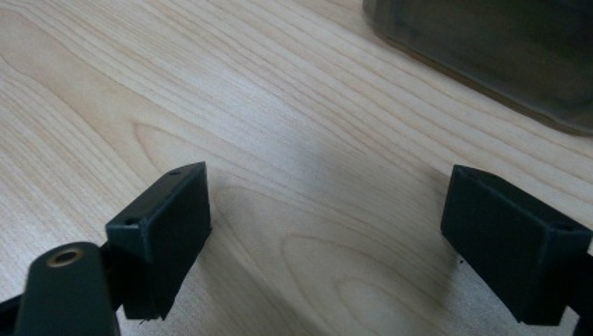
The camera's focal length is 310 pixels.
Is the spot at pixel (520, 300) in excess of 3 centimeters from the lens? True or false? true
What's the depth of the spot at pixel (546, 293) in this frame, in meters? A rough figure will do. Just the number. 0.06
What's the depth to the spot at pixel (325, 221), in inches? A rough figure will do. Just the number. 4
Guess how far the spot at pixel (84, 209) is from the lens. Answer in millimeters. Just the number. 105
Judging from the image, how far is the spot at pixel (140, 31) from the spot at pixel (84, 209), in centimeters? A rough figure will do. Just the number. 9
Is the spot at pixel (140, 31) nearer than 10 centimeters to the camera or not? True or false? false
